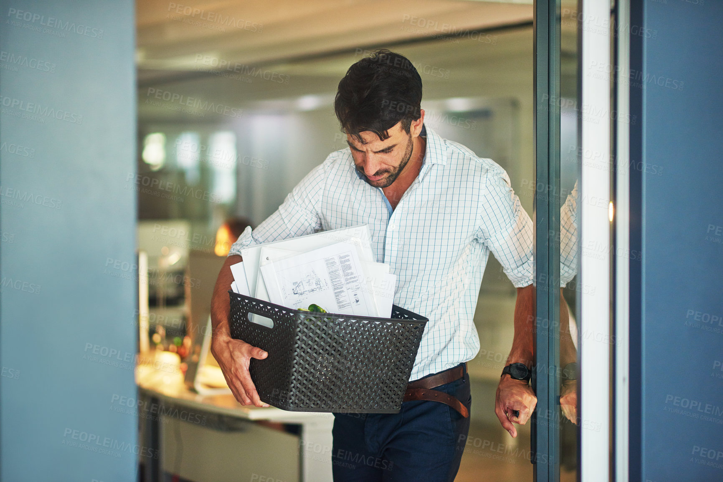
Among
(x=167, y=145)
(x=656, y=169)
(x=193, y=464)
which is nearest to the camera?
(x=656, y=169)

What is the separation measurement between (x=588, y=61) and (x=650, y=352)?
1.97ft

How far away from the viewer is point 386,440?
138cm

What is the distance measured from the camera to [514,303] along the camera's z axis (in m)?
3.39

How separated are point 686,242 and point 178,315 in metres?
4.10

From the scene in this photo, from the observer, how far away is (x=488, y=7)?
3281 millimetres

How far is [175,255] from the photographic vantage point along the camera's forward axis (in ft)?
12.5

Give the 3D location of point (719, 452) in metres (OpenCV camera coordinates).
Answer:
(0.75, 0.44, 1.22)

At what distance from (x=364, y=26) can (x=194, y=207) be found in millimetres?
2808

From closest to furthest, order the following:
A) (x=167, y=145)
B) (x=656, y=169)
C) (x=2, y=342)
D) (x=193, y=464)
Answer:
(x=2, y=342)
(x=656, y=169)
(x=193, y=464)
(x=167, y=145)

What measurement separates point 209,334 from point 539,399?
68.0 inches

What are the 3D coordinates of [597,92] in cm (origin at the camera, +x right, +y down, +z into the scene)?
(48, -30, 119)

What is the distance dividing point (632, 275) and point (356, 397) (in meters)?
0.61

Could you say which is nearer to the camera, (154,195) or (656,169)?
(656,169)

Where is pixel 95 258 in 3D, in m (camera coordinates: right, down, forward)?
(-0.36, 0.02, 0.80)

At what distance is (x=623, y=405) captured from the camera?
1209 mm

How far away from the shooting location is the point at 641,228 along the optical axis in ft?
3.84

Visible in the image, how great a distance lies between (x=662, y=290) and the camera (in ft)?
3.88

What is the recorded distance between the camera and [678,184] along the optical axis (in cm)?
119

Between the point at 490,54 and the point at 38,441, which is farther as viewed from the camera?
the point at 490,54

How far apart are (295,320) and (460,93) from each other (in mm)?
2876

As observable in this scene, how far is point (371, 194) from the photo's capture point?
4.95 ft
